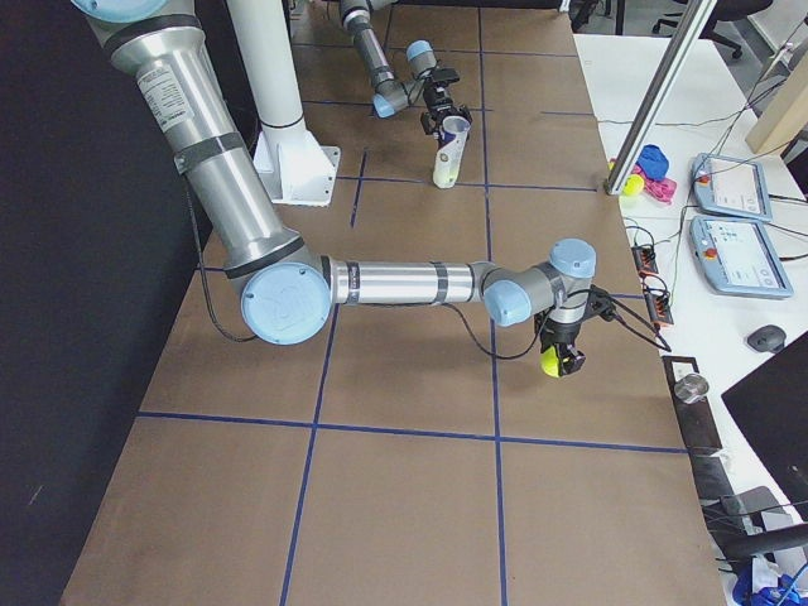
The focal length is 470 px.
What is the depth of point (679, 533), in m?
0.904
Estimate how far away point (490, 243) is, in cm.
133.4
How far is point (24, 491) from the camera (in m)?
0.850
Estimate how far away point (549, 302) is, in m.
0.782
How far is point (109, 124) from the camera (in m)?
0.967
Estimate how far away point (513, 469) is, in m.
0.974
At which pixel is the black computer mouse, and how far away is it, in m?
(765, 337), 1.240 m
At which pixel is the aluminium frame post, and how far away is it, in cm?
(687, 32), 103.6 cm
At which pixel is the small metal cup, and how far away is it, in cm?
(691, 388), 108.7 cm
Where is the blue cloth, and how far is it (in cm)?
(653, 162), 167.1 cm
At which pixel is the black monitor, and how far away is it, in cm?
(769, 405), 88.5 cm
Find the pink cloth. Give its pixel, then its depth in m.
(664, 190), 1.581 m
